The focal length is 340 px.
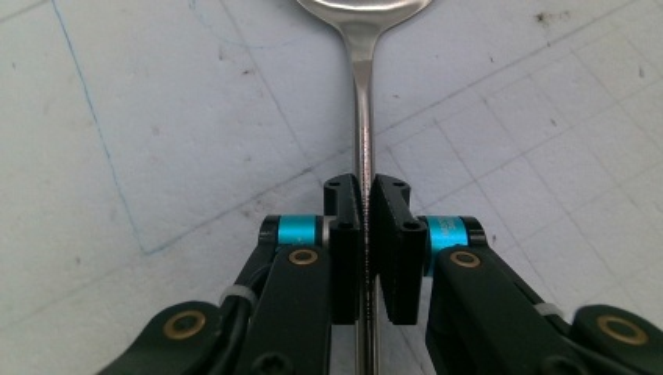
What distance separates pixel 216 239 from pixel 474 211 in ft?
0.288

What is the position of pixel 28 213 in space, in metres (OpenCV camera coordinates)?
(-0.112, 0.009, 0.124)

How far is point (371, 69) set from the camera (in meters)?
0.129

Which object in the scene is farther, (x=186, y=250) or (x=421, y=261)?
(x=186, y=250)

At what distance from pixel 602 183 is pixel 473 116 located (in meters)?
0.047

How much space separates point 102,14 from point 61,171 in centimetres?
7.3

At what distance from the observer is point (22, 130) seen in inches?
5.30

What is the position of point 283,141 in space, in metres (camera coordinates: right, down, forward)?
(-0.018, -0.017, 0.125)

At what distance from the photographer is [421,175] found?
117mm

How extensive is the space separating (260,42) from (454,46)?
0.253 feet

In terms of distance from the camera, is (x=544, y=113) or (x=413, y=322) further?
(x=544, y=113)

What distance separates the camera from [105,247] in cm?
11.9

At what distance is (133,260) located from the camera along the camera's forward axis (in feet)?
0.382

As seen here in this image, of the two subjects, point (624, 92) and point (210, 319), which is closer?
point (210, 319)

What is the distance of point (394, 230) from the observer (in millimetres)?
76

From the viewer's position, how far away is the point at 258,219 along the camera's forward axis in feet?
0.385

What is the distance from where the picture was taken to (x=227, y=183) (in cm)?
12.2
